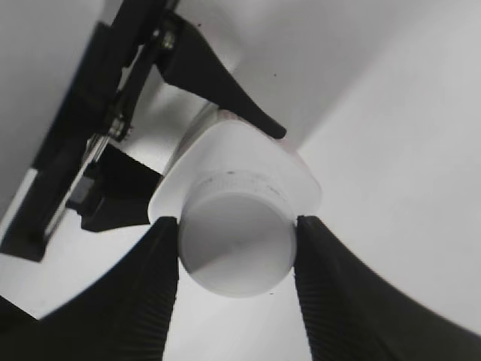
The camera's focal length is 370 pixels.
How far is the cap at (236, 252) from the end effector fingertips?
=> 0.010 m
